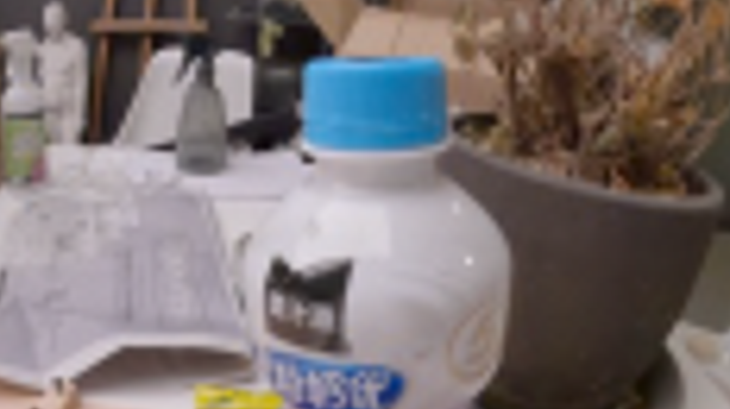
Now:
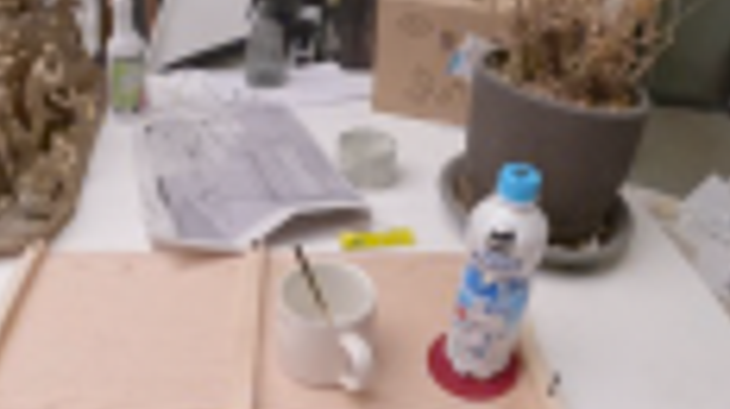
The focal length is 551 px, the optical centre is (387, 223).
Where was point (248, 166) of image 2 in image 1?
[116, 268]
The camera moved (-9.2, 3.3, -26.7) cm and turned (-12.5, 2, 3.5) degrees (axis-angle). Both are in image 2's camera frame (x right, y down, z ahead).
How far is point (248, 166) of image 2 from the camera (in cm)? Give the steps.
Match in image 1: (116, 268)
Lens distortion: too large to triangulate
Depth ≈ 76.2 cm
